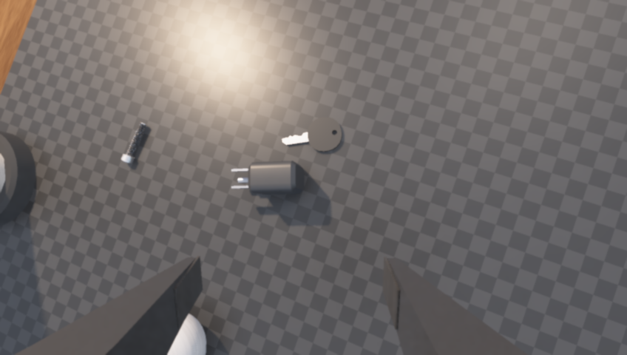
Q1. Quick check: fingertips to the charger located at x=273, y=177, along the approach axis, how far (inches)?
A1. Approximately 4.6 inches

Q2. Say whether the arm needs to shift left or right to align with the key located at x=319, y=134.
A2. Right

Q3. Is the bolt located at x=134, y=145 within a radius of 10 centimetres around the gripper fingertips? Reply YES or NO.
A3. NO

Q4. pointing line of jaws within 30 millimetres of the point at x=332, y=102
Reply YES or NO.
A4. NO

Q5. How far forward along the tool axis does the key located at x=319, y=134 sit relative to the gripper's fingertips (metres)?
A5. Approximately 0.154 metres

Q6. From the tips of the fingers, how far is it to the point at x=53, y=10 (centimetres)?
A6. Approximately 37.3 centimetres

